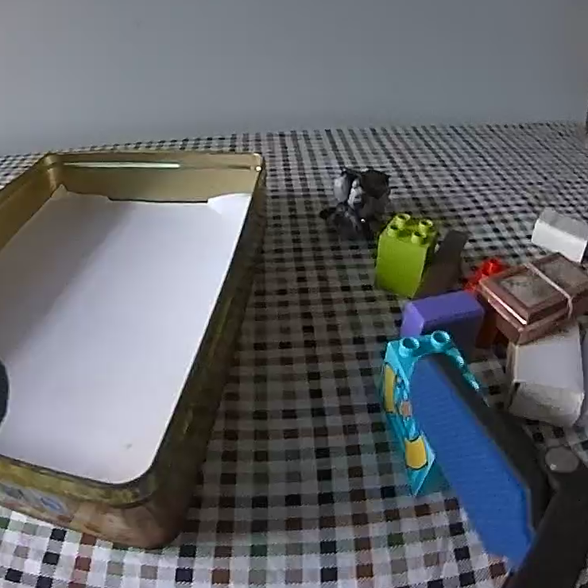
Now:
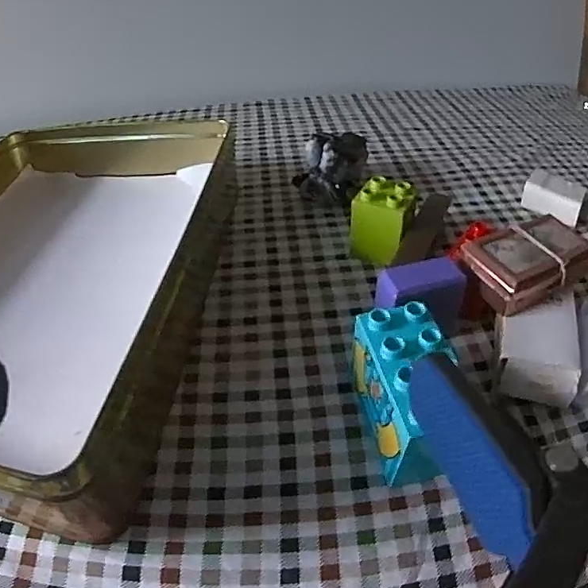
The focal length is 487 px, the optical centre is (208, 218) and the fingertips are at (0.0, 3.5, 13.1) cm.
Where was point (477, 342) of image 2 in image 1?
[491, 368]
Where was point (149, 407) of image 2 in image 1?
[201, 422]
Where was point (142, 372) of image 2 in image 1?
[199, 390]
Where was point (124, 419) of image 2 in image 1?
[185, 433]
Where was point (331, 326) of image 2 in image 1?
[360, 351]
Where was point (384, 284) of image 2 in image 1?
[412, 315]
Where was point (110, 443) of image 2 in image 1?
[173, 455]
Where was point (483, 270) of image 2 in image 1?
[499, 303]
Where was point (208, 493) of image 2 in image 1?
[252, 501]
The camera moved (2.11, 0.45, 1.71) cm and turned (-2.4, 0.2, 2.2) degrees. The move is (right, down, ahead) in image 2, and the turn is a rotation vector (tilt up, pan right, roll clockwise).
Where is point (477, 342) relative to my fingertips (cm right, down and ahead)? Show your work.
Same point in image 1: (491, 368)
Lens distortion: too large to triangulate
Depth by eye ≈ 20.0 cm
Right of the camera ≈ 12.7 cm
Down from the camera ≈ 5.9 cm
Offset = (right, down, depth) - fingertips = (12.7, 5.9, 20.0) - (0.0, 3.5, 13.1) = (12.7, 2.4, 6.9) cm
Between the fingers? no
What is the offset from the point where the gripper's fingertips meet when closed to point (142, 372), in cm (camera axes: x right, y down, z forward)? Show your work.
Same point in image 1: (199, 390)
Lens distortion: small
With the camera's turn undone = (199, 390) rotated by (2.4, -0.2, -2.2) degrees = (204, 368)
Disparity in x = 204 - 142 = 62 px
Pixels from centre = 204 - 208 = -4 px
Depth = (focal length * move right - pixels from centre * move ahead) / disparity = (487 * 2.11 - (-4) * 1.71) / 62 = (1027.57 - (-6.84)) / 62 = 1034.41 / 62 = 16.7 cm
Right of the camera ≈ -2.4 cm
Down from the camera ≈ 5.5 cm
Offset = (right, down, depth) - fingertips = (-2.4, 5.5, 16.7) - (0.0, 3.5, 13.1) = (-2.4, 2.0, 3.6) cm
Between the fingers? no
